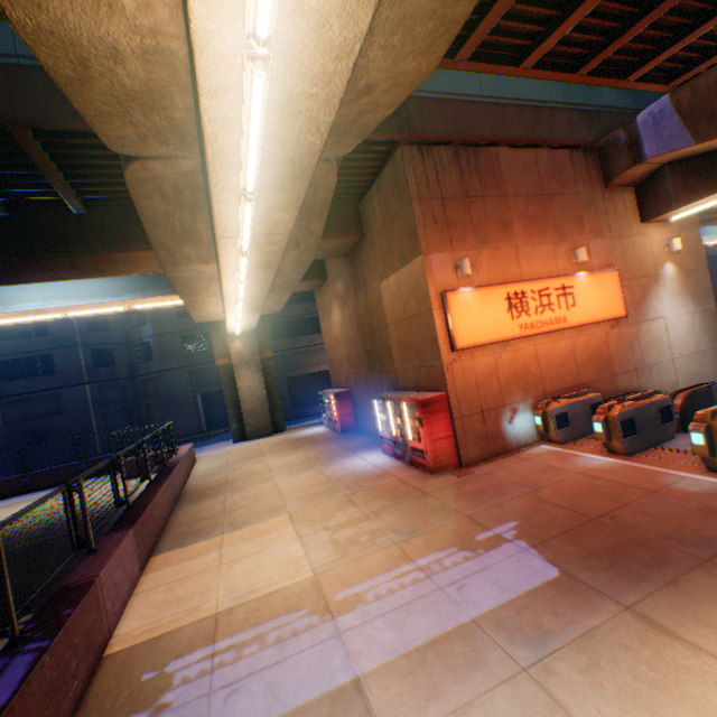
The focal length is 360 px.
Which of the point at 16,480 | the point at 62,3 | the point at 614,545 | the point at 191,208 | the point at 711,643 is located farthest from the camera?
the point at 16,480

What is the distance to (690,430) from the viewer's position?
22.0 ft

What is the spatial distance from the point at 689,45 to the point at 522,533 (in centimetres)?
1237

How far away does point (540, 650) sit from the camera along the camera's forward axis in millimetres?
3729

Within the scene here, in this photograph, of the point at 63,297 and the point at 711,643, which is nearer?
the point at 711,643

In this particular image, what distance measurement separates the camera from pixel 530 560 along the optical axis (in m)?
5.20

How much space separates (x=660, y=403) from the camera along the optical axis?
8.71 metres

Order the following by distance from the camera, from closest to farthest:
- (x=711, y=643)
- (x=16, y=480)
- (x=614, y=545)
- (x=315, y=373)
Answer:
(x=711, y=643) < (x=614, y=545) < (x=16, y=480) < (x=315, y=373)

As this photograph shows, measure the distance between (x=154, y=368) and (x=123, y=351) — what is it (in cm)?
338

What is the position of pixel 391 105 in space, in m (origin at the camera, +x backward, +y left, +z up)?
(-5.50, -0.51, 3.87)

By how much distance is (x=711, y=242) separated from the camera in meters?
30.6

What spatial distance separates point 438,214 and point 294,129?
6459mm

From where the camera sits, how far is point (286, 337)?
33.5 meters

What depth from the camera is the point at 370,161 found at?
442 inches

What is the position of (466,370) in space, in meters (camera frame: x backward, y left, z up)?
(-9.85, -2.97, -0.32)

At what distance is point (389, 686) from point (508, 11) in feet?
36.0

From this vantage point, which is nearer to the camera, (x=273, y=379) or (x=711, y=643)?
(x=711, y=643)

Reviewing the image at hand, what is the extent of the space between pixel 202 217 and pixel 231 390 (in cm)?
1379

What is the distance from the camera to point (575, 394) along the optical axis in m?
10.5

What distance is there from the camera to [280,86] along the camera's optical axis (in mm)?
3641

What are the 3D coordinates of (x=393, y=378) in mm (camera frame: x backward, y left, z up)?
(-12703, -1250, -695)

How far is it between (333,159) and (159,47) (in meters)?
4.87
